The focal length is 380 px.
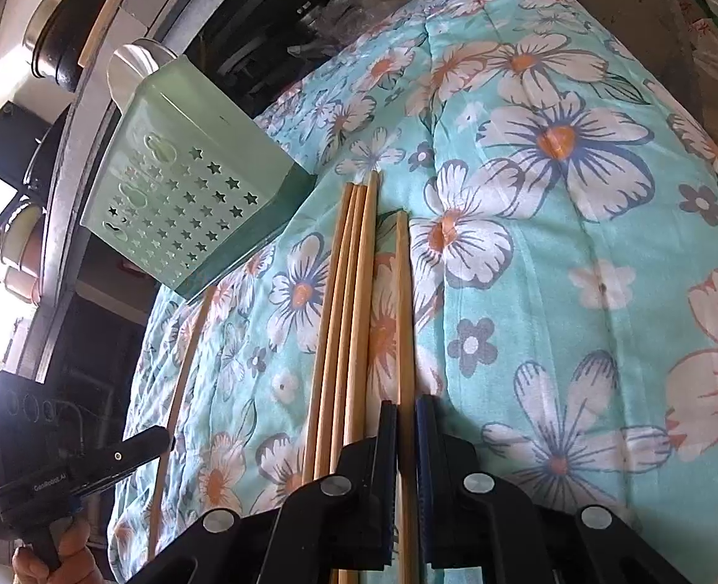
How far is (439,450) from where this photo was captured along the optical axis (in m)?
0.09

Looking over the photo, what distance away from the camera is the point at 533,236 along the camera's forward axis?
0.350 feet

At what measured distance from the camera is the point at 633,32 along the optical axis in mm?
286

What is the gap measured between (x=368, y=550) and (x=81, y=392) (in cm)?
175.1

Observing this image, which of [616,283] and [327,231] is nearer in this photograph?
[616,283]

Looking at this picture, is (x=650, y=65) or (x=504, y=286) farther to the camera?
(x=650, y=65)

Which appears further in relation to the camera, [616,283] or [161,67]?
[161,67]

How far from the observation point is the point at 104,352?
144.9 cm

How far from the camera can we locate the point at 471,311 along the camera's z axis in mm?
111

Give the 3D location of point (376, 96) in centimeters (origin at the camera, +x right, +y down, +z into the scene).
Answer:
(0.9, -14.0, 24.7)

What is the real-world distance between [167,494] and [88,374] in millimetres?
1503

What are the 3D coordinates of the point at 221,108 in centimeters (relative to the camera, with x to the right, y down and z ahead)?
(-9.6, -12.5, 22.7)

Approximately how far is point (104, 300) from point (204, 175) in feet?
3.72

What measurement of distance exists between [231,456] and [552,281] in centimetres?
18.3

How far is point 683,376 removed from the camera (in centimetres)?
6.3

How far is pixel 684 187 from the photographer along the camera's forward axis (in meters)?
0.08

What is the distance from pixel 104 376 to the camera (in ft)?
4.56
